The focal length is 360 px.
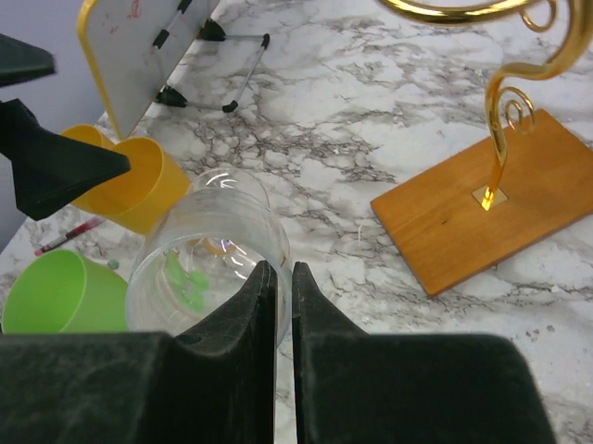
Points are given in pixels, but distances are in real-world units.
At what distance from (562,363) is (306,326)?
0.332 meters

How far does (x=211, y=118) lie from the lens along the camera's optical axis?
0.564 metres

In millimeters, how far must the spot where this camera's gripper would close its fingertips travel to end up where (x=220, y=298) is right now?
48

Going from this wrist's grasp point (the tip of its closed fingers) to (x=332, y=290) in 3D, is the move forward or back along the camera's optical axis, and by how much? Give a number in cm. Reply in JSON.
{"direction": "forward", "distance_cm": 24.4}

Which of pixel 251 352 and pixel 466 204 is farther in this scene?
pixel 466 204

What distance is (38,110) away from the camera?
1.987 feet

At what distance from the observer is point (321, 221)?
0.433m

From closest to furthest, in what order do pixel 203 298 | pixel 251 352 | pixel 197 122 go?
pixel 251 352 < pixel 203 298 < pixel 197 122

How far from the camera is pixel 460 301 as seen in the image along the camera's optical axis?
0.351m

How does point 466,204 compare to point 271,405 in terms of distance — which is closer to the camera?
point 271,405

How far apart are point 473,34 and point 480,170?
0.229 m

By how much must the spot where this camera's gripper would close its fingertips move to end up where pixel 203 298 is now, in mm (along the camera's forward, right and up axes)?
(24, -40, -16)

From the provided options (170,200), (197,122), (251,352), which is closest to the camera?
(251,352)

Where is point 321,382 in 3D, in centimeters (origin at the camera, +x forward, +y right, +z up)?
(3.1, 0.2, -1.3)

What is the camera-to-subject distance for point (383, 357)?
31 mm

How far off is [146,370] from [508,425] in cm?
3.2

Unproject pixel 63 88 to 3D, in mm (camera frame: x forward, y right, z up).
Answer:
(629, -414, 240)

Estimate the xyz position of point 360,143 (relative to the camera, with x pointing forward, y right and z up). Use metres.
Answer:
(0.462, 0.078, 0.103)

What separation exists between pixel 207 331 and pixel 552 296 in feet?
1.179

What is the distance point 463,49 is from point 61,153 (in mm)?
482

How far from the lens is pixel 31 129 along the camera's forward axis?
259 mm

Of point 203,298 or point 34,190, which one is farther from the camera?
point 34,190

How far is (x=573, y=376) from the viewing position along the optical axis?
0.989 ft

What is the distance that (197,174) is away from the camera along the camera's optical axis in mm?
523

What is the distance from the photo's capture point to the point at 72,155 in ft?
0.824

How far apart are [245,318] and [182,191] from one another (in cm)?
27.8

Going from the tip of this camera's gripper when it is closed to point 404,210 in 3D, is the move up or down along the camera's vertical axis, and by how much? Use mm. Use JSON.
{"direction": "up", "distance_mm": 35}
